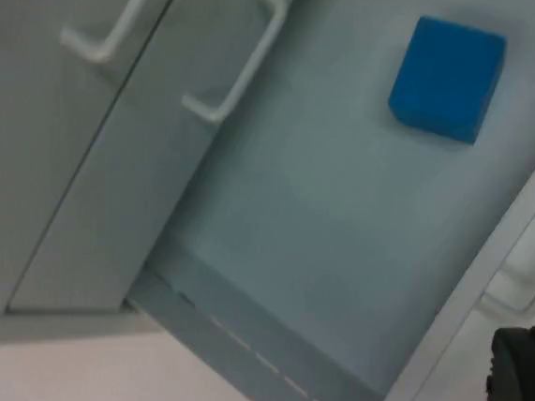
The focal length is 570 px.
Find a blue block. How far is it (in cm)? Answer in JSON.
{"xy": [449, 80], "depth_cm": 32.2}
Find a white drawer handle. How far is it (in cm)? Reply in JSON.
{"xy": [534, 267], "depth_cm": 33.7}
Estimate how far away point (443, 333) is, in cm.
29.0
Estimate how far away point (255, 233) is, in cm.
41.1
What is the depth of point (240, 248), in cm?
41.3
